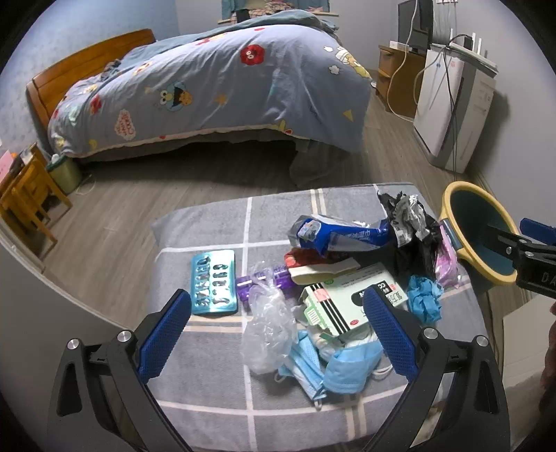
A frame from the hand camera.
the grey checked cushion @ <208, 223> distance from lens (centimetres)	36
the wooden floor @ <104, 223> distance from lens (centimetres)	71
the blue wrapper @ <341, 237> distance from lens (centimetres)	22
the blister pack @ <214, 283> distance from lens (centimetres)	29
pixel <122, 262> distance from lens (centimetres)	59
